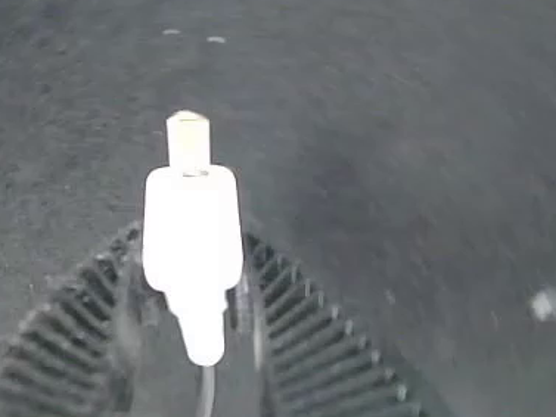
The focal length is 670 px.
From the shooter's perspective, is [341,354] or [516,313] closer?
[341,354]

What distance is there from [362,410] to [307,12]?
0.10 m

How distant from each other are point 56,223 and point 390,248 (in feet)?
0.29

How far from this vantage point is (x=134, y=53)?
0.508 feet

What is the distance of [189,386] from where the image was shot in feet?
0.64

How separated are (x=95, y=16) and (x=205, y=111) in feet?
0.11

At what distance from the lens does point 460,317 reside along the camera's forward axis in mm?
197

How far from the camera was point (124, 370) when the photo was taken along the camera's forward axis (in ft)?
0.33

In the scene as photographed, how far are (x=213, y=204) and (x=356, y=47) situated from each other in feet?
0.22

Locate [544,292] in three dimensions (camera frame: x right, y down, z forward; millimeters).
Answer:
(75, 23, 198)

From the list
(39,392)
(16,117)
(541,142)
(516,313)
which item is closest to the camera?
(39,392)

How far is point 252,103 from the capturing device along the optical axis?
16.4cm

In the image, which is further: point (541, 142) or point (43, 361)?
point (541, 142)

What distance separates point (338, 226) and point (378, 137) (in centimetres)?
2.6

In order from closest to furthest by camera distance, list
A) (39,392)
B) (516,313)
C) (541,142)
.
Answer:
(39,392)
(541,142)
(516,313)

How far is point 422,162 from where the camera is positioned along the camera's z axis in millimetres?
177

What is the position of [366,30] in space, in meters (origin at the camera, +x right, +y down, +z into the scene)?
(0.021, -0.043, 0.161)

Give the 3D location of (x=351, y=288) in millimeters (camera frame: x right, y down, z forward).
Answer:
(20, 22, 189)

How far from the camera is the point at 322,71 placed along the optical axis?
0.535 feet

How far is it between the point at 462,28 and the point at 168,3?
0.234 ft

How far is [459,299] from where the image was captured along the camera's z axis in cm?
19.5

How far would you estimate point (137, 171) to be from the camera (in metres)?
0.17

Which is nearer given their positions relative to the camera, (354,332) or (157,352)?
(354,332)
